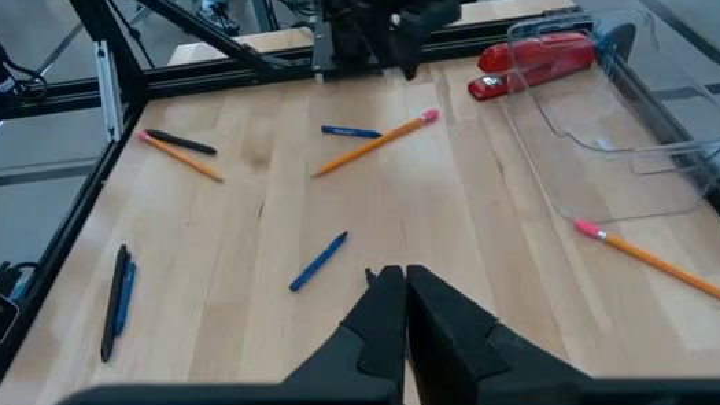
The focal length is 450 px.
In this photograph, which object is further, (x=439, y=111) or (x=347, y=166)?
(x=439, y=111)

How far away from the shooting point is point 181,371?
0.403 m

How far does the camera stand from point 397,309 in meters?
0.079

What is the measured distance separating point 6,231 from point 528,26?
1.991m

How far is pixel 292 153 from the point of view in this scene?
1.984 feet

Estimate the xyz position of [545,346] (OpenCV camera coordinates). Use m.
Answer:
(0.158, 0.123, 0.375)

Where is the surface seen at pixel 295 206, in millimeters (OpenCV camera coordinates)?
(-77, 5, 532)

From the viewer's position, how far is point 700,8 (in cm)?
234.5

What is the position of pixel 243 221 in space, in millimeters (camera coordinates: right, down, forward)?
(-138, 23, 527)

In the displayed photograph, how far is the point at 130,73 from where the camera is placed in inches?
28.76

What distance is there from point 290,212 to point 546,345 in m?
0.306

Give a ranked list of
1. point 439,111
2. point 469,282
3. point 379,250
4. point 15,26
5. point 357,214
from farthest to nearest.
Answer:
point 15,26 > point 439,111 > point 357,214 > point 379,250 > point 469,282

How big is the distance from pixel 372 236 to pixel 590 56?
1.410 ft

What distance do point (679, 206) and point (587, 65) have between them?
0.275 metres

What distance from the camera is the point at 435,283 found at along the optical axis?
3.67 inches

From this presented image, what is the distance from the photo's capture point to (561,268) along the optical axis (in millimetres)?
426

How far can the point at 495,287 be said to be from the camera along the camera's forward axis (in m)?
0.421

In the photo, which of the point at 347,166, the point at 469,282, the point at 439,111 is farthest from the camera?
the point at 439,111

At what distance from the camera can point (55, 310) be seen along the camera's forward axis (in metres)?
0.472

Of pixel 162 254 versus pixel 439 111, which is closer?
pixel 162 254

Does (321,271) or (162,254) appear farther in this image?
(162,254)

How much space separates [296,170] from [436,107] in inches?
8.65

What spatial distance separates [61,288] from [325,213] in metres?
0.306
